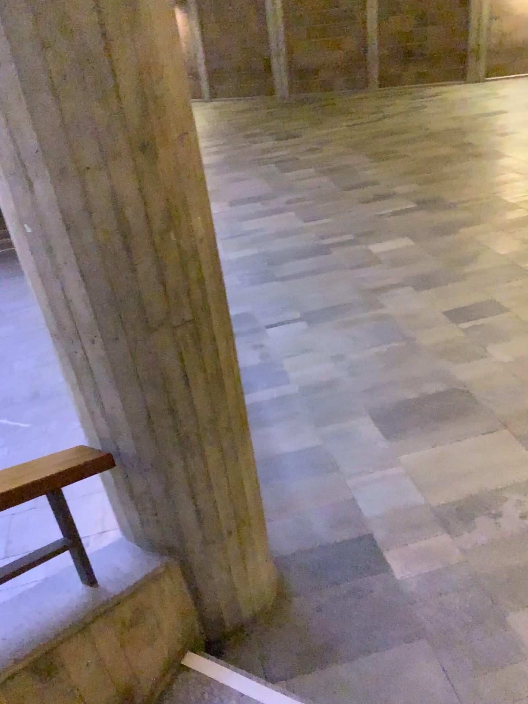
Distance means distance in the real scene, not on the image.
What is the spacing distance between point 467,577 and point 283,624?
0.75m

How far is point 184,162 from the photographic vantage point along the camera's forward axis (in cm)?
142

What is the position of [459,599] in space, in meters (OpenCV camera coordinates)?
(0.75, 0.98, 2.24)

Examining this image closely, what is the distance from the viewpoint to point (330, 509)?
8.86 feet

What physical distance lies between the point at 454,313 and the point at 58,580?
3186 millimetres

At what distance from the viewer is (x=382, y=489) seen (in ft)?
9.07

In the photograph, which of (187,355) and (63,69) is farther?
(187,355)

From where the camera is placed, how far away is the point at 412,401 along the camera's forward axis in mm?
3297

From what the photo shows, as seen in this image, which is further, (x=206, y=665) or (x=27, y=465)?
(x=206, y=665)

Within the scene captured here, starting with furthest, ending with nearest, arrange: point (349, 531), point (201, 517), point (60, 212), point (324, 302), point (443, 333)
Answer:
point (324, 302) → point (443, 333) → point (349, 531) → point (201, 517) → point (60, 212)

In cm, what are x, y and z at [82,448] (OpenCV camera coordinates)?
(-50, 29, 162)

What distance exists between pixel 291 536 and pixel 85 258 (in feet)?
5.59

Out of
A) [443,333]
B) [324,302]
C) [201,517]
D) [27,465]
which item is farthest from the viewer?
[324,302]

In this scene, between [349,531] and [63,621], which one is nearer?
[63,621]

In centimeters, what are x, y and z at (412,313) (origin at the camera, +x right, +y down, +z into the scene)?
(106, -22, 415)

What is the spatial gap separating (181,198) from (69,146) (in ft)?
0.95

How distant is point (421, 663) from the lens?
6.73 feet

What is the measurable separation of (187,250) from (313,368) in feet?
7.65

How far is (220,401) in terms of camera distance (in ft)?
5.77

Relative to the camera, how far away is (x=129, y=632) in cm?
175

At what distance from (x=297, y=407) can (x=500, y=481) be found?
117cm

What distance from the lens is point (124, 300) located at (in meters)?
1.44

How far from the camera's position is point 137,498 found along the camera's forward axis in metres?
1.81
